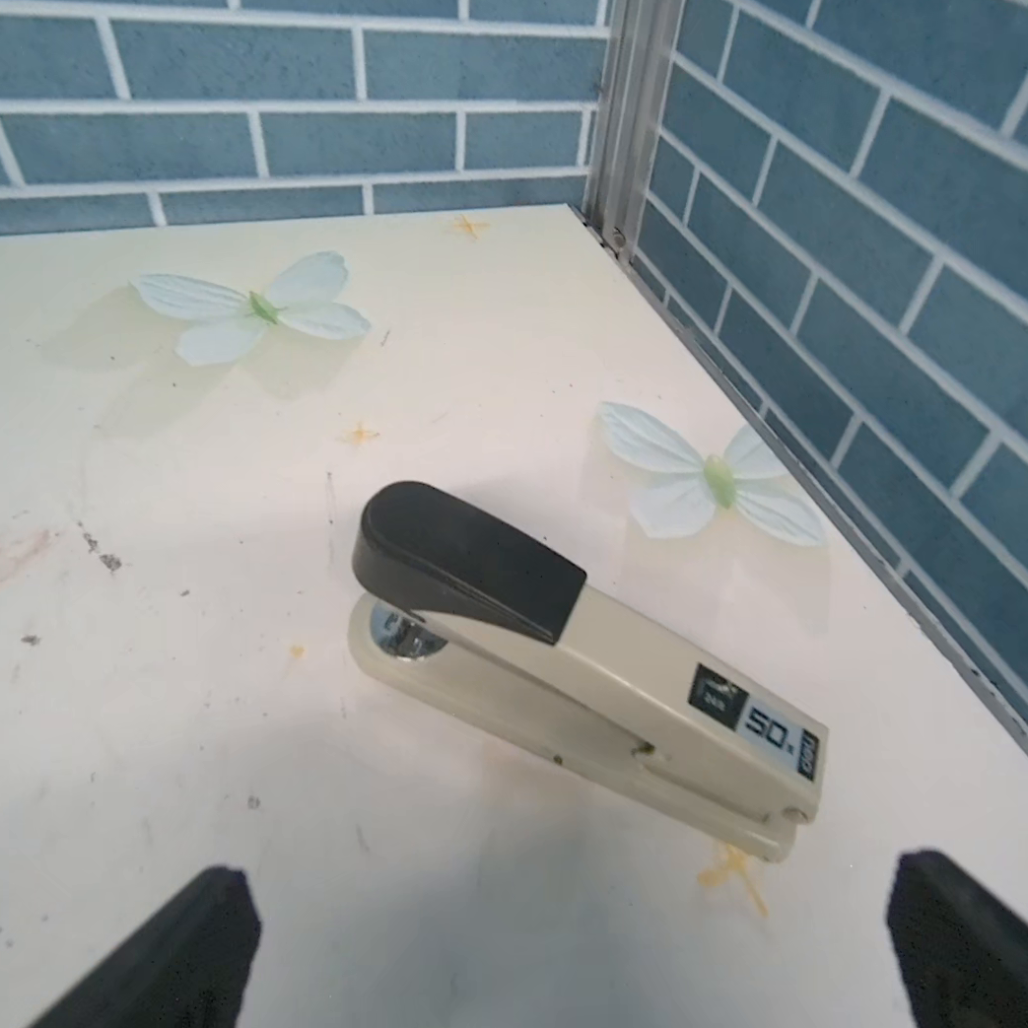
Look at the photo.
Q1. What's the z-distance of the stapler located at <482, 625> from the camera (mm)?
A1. That's 180 mm.

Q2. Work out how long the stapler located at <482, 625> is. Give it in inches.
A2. That's around 5.6 in.

